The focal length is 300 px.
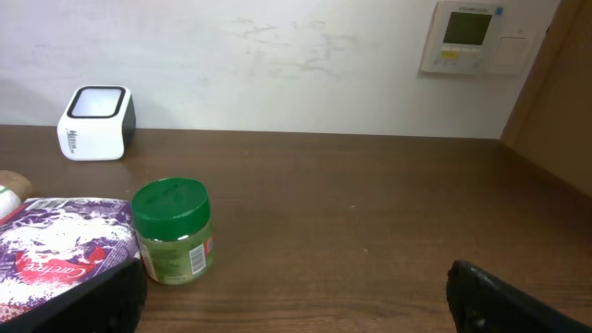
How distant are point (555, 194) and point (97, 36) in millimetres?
830

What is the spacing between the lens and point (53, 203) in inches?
11.44

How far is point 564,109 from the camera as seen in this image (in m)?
0.57

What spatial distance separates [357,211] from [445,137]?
1.327 feet

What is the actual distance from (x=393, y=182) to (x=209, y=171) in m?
0.30

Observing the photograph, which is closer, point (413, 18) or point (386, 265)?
point (386, 265)

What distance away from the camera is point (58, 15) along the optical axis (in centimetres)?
49.7

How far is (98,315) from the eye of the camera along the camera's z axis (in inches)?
2.89

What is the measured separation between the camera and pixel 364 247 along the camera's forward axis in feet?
1.15

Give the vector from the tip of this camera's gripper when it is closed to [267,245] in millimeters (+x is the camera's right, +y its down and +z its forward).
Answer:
(-29, 57, 248)

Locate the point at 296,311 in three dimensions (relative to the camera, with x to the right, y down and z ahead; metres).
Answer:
(0.003, 0.133, 0.271)

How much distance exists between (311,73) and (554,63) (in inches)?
19.23

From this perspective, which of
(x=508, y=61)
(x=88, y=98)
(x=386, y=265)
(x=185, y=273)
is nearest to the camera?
(x=185, y=273)

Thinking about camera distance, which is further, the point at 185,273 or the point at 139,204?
the point at 185,273

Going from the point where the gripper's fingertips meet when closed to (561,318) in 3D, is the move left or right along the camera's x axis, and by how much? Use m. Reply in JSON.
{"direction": "right", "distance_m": 0.054}

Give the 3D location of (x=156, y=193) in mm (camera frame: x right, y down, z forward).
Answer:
(-125, 26, 274)

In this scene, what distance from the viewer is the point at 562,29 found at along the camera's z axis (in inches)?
22.73

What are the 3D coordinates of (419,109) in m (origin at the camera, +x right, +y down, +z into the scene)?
(0.274, -0.121, 0.651)

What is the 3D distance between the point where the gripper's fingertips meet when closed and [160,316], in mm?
220

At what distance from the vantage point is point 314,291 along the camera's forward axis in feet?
0.95

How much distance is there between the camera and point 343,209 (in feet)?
1.36

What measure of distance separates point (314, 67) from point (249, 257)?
15.74 inches

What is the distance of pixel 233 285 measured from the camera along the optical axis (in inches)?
11.44

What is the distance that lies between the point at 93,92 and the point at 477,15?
0.71 m

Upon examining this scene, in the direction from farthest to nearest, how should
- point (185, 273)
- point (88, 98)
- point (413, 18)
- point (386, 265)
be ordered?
1. point (413, 18)
2. point (88, 98)
3. point (386, 265)
4. point (185, 273)

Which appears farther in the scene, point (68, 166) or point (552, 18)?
point (552, 18)

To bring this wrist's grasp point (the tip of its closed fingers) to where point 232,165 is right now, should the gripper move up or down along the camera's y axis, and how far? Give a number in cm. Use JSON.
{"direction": "up", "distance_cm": 3.5}
